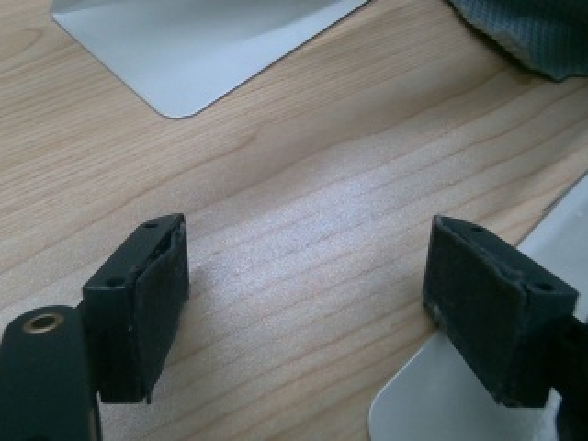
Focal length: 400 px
- Does point x=441, y=164 fall at a range of less than 0.075 metres from the camera?
Options: No | Yes
- No
- When you look at this picture and think about how far things are from the camera, which would you say is nearer, point x=346, y=335 or point x=67, y=79?
Options: point x=346, y=335 | point x=67, y=79
- point x=346, y=335
- Give me the range from the camera to point x=225, y=419.
Options: 0.09 metres | 0.05 metres
- 0.09 metres
- Tell me if point x=324, y=272 is beyond 0.05 metres from the camera.
Options: No | Yes
- Yes
- From this vantage point, how far off is point x=324, y=168?
Options: 0.13 metres | 0.24 metres
- 0.13 metres
- From where this photo was taken, how far away is point x=283, y=399?
Options: 0.09 metres | 0.14 metres | 0.21 metres
- 0.09 metres
